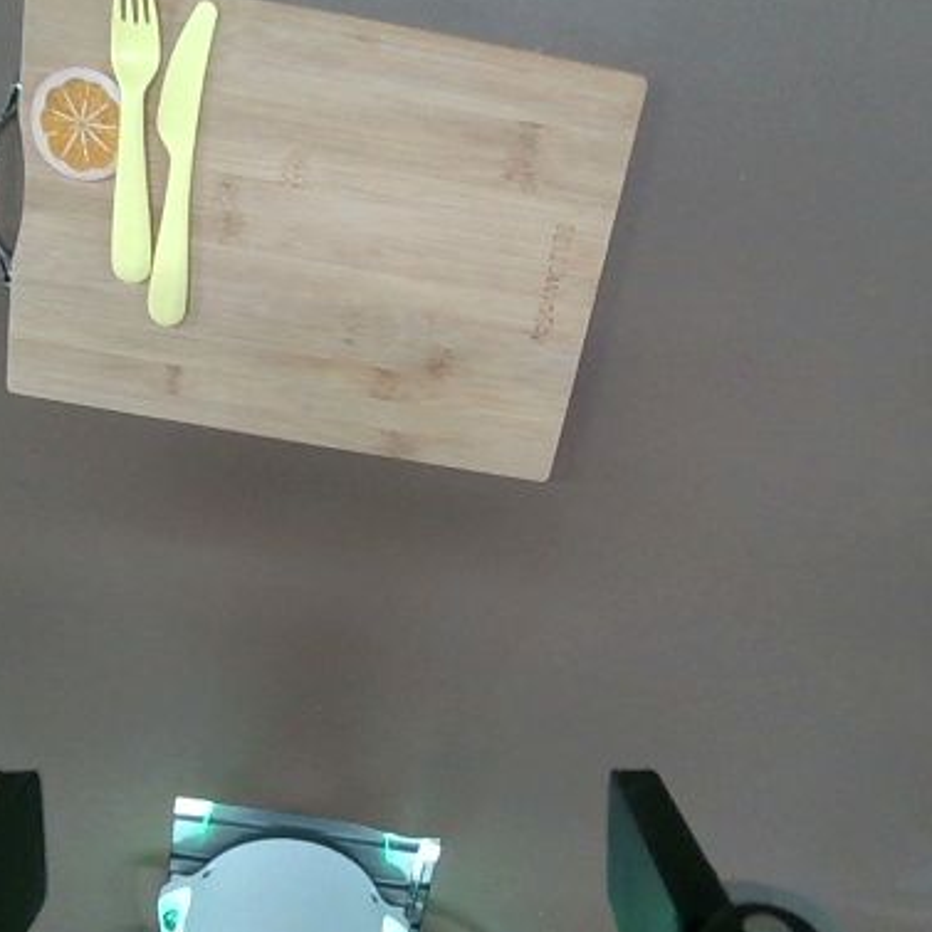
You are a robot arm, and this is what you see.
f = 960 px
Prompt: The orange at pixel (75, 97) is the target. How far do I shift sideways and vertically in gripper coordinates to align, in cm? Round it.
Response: You'd move 15 cm to the left and 21 cm up.

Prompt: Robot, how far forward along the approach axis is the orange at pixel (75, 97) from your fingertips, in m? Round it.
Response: Around 0.35 m forward.

